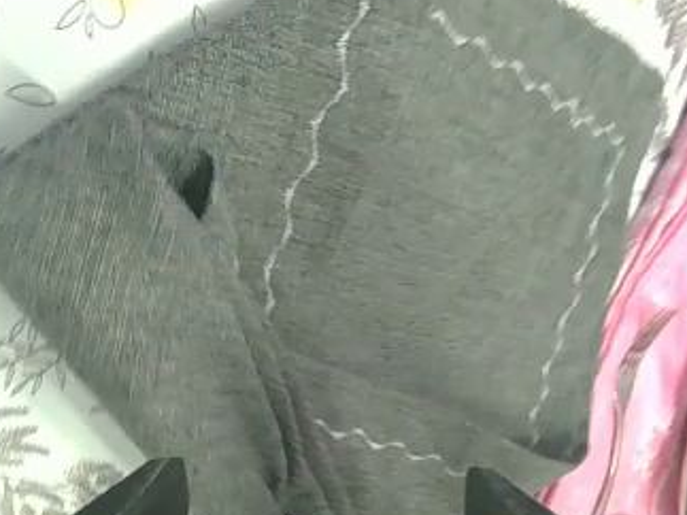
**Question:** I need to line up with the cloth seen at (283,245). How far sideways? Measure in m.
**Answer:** Left: 0.013 m

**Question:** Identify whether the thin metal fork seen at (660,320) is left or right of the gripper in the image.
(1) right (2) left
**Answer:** (1) right

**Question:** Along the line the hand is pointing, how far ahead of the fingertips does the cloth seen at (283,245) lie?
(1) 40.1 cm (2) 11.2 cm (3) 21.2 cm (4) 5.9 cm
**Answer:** (2) 11.2 cm

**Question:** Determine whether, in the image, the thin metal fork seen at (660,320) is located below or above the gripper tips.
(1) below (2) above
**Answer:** (2) above

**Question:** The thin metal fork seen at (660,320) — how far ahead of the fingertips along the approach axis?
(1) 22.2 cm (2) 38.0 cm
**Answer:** (1) 22.2 cm

